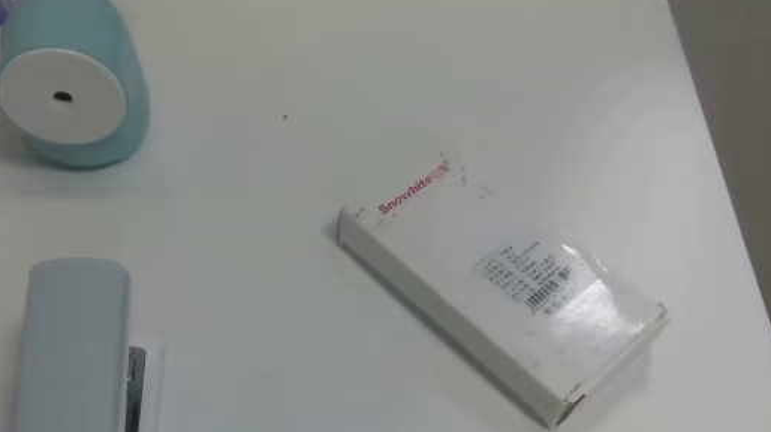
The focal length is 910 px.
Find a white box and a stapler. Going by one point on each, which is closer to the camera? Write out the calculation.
White box: at (551, 322), depth ~ 42.3 cm
Stapler: at (86, 422), depth ~ 34.3 cm
Depths: 34.3 < 42.3
Answer: stapler
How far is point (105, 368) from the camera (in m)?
0.35
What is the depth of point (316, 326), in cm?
45.1
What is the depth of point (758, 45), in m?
0.75
